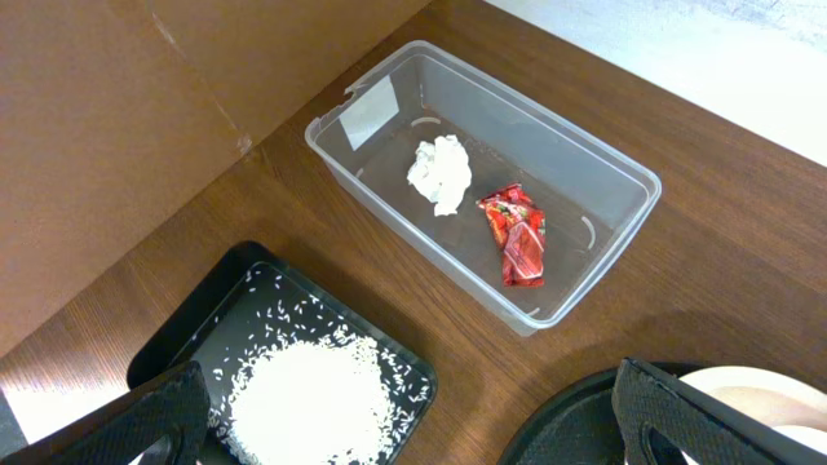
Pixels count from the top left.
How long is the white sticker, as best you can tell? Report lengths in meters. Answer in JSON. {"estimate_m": 0.078}
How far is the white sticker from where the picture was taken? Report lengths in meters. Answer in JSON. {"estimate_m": 0.502}
